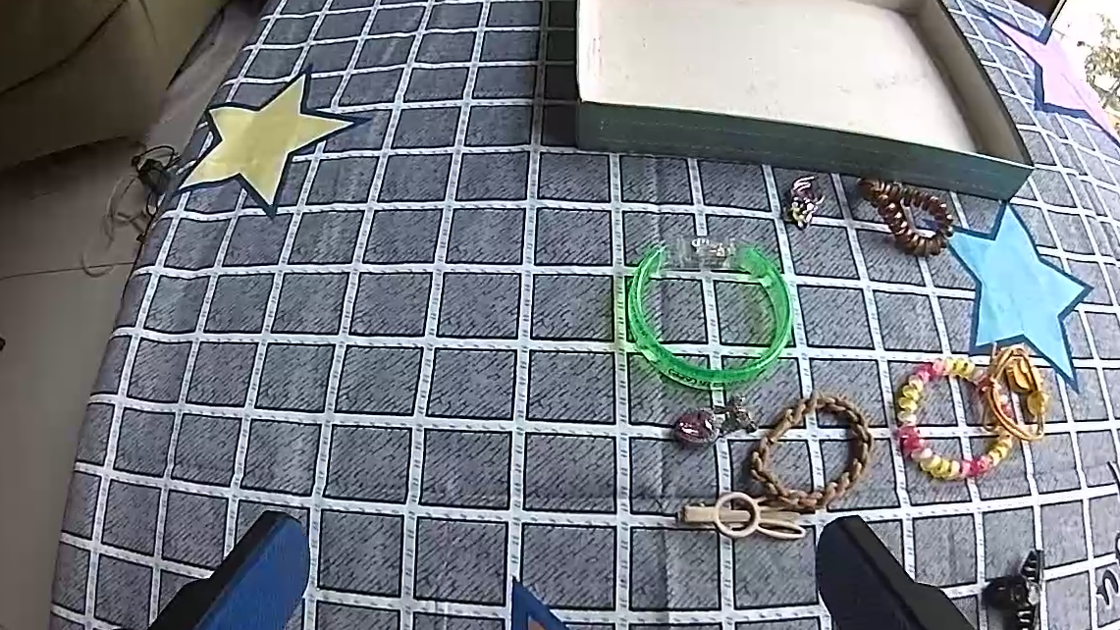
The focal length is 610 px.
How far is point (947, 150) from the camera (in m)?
0.284
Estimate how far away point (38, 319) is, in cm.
91.0
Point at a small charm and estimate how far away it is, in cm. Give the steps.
Location: (697, 427)
Edge pixels: (675, 436), (748, 410)
Apparent span = √((748 − 675)² + (436 − 410)²) = 77 px
Real span ≈ 3.3 cm
Distance = focal length × real span ÷ apparent span = 610 × 3.3 ÷ 77 = 26.1 cm
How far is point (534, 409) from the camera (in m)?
0.260
